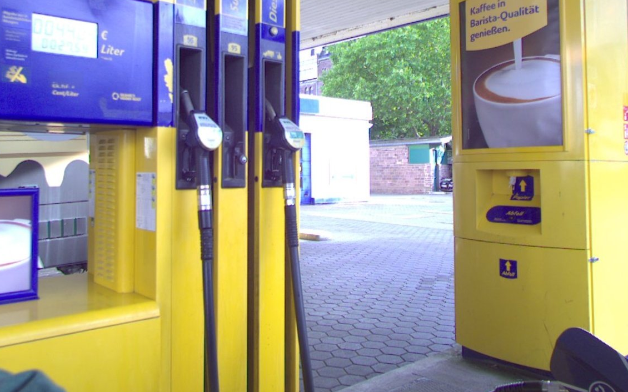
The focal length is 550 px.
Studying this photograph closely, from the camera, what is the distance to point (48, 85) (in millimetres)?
1352

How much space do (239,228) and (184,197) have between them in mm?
10724

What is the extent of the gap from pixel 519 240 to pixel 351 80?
28214mm

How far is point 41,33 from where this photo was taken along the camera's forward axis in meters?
1.39

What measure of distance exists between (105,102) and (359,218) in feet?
52.8

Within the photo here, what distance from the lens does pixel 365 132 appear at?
25857mm

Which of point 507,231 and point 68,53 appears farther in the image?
point 507,231

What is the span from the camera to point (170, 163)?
2148cm

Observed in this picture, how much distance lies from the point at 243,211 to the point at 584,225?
36.1ft

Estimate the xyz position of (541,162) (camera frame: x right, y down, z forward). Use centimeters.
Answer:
(137, -21, 350)

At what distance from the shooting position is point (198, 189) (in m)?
20.0

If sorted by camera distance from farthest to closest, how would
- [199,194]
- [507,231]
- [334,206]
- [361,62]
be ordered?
1. [361,62]
2. [334,206]
3. [199,194]
4. [507,231]

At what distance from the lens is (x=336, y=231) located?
13.2 m

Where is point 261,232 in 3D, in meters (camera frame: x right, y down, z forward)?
(-1.02, 0.67, 10.69)

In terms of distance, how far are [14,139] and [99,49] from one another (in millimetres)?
4025

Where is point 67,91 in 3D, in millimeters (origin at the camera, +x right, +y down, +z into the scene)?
(-558, -227, 1190)

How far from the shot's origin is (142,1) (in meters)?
1.32

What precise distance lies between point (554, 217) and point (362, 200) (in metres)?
8.92

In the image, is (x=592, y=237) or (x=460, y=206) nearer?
(x=460, y=206)

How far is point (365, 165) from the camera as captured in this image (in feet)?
84.9

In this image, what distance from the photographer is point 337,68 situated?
135 feet

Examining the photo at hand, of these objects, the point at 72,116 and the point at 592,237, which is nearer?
the point at 72,116

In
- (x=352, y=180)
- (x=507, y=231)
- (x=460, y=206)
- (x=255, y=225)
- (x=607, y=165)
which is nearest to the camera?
(x=607, y=165)
